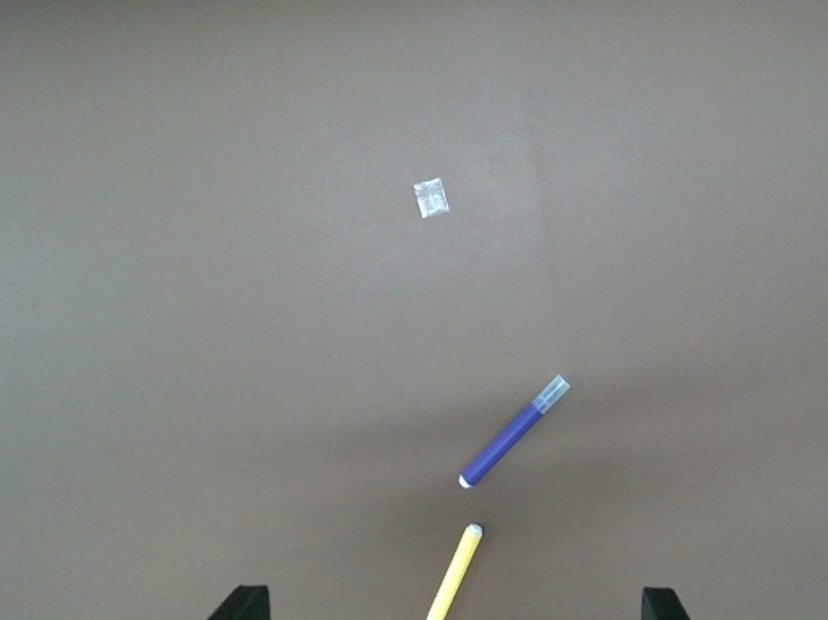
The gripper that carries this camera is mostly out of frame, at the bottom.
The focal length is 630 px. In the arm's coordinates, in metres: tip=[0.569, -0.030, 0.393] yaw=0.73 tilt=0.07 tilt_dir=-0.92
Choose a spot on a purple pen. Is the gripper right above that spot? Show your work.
Purple pen: at (483, 463)
Spot straight below the gripper: (488, 364)
Offset right in the image ≈ -0.007 m
Offset up in the image ≈ -0.087 m
Image right, in the arm's axes = (cos(yaw), sin(yaw)) = (cos(0.73), sin(0.73)) = (0.745, 0.667)
Image up, in the arm's axes = (-sin(yaw), cos(yaw)) = (-0.667, 0.745)
Move = offset right * image right + offset up * image up = -0.007 * (0.745, 0.667) + (-0.087) * (-0.667, 0.745) = (0.053, -0.069) m
New position = tip + move = (0.569, -0.030) + (0.053, -0.069) = (0.622, -0.099) m
Length of the move = sqrt(0.053^2 + (-0.069)^2) = 0.087 m
Lined up (within 0.02 m)? 0.087 >= 0.02, so no
